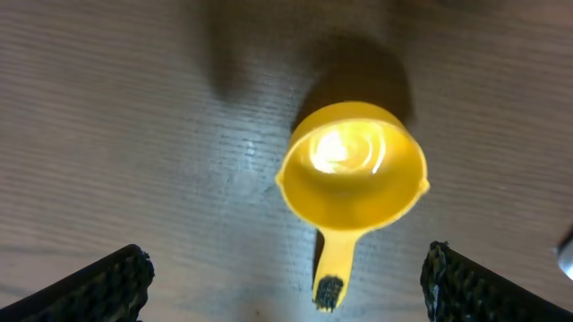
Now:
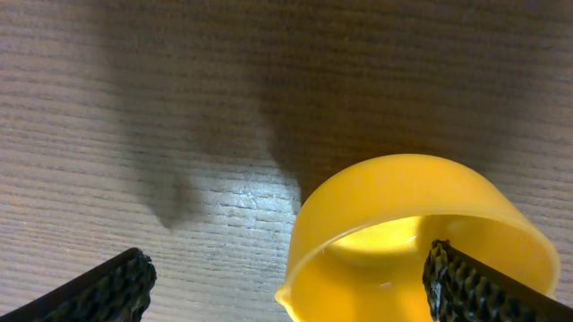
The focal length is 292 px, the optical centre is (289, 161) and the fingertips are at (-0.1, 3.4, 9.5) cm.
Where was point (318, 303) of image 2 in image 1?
[302, 200]
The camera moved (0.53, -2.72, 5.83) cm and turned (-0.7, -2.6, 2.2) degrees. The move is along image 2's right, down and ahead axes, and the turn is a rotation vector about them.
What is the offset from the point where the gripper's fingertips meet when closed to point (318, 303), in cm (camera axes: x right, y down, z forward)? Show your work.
Match in image 1: (302, 200)
Lens distortion: small
With the camera's turn undone = (302, 200) rotated by (0.7, 2.6, -2.2) degrees = (317, 196)
Shift in y = 196 - 303 = -107 px
Pixels from centre = 196 - 161 = 35 px
Depth = (focal length · move down - pixels from centre · move ahead) / shift = (292 · (-2.72) - 35 · 5.83) / (-107) = (-794.24 - 204.05) / (-107) = -998.29 / (-107) = 9.3 cm
Right of the camera = (x - centre x) · depth / focal length = (318 - 289) · 9.3 / 292 = 0.9 cm
Down from the camera = (y - centre y) · depth / focal length = (303 - 161) · 9.3 / 292 = 4.5 cm
Offset = (right, down, depth) - fingertips = (0.9, 4.5, 9.3) - (-0.1, 3.4, 9.5) = (1.0, 1.1, -0.2) cm
Between the fingers? yes
